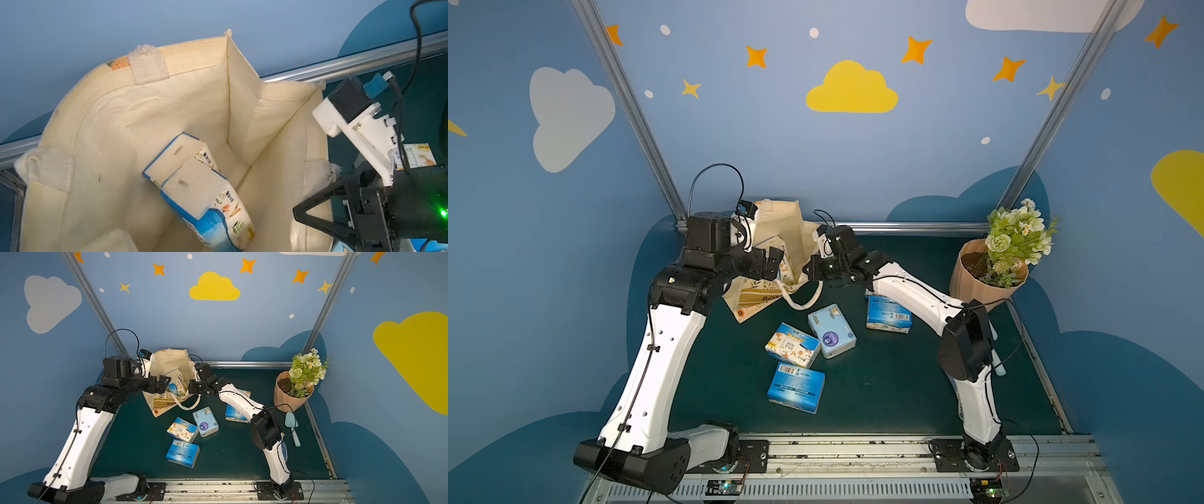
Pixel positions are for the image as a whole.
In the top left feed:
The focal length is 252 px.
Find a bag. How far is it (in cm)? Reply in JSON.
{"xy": [208, 205], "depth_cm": 31.4}
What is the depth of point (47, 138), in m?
0.231
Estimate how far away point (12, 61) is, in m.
0.384
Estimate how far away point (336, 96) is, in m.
0.222
